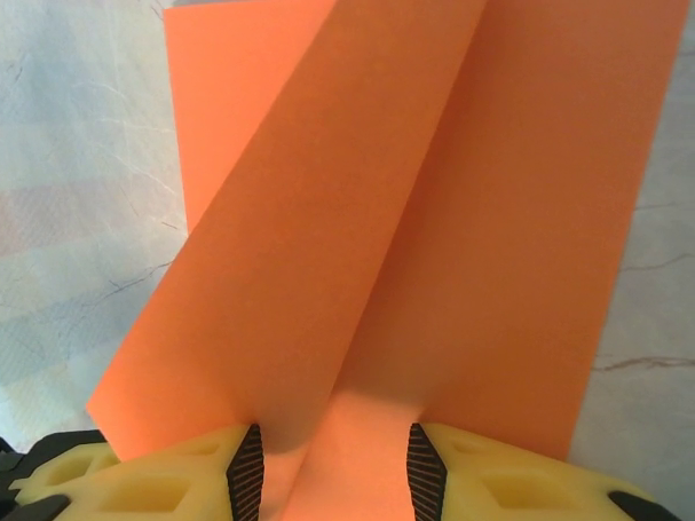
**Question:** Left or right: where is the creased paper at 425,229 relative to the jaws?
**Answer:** Right.

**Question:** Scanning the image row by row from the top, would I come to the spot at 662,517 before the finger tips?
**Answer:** No.

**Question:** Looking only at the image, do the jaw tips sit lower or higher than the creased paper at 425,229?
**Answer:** Lower.

